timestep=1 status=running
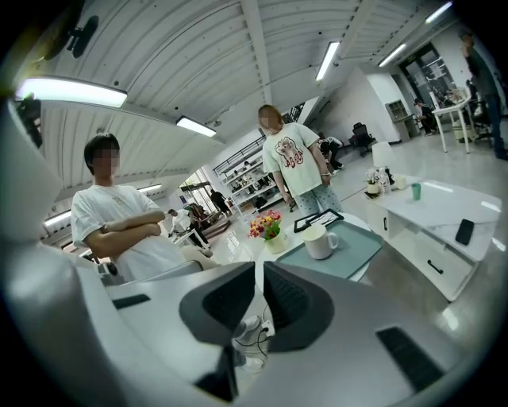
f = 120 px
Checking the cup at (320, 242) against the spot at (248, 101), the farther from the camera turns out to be the spot at (248, 101).
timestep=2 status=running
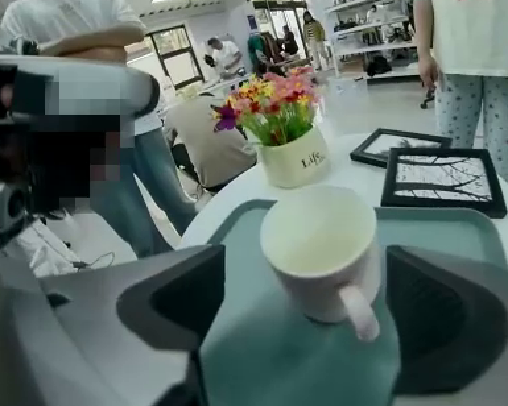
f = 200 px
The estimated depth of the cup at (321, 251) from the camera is eleven centimetres.
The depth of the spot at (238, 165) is one hundred thirty centimetres.
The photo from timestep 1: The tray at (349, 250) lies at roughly thirty centimetres from the camera.
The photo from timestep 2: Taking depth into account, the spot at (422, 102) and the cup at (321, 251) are two hundred fifty-one centimetres apart.
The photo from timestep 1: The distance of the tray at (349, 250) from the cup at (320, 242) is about eleven centimetres.
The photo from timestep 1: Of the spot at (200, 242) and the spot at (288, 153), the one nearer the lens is the spot at (288, 153).
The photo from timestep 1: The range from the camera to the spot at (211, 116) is two hundred thirty-eight centimetres.
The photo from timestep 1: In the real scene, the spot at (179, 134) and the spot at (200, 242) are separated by two hundred seventy-eight centimetres, point to point.
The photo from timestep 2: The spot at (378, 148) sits thirty centimetres from the camera.
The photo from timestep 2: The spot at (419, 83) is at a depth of one hundred eighty-two centimetres.
